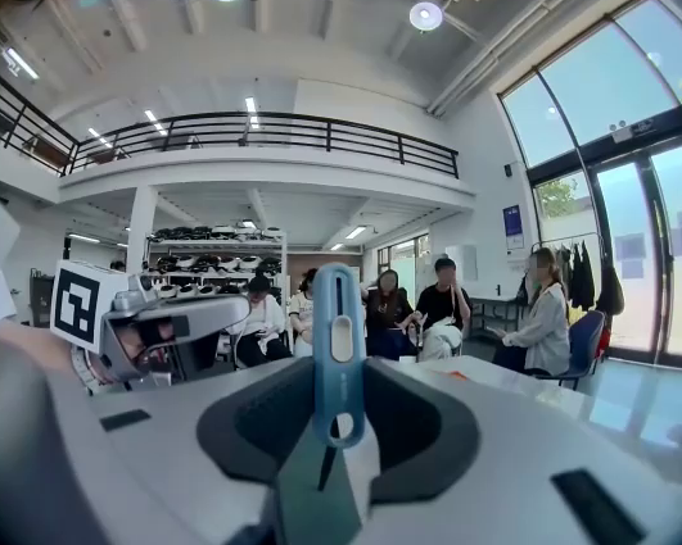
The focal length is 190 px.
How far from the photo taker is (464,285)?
2.416 metres

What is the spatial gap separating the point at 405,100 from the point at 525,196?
2434 millimetres

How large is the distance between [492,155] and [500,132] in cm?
31.7

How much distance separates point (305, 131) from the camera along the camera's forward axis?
230.2cm

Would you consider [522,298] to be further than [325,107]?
No

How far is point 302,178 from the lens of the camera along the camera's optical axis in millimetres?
2054

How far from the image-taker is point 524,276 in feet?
5.412

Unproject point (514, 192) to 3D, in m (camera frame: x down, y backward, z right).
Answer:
(-0.901, -1.670, 1.990)

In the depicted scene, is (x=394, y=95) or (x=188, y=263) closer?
(x=188, y=263)

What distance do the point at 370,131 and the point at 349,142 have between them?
38.6 cm

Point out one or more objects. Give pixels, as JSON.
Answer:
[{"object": "utility knife", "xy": [335, 349]}]

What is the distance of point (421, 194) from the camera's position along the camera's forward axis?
7.285 feet

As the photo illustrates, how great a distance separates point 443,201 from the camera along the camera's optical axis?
7.398ft

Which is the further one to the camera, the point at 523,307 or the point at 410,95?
the point at 410,95

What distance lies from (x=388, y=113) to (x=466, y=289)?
2.869 metres

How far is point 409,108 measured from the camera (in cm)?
244.7

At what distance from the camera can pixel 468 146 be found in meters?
2.188

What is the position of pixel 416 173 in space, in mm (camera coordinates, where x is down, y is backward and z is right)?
(-1239, -2174, 946)
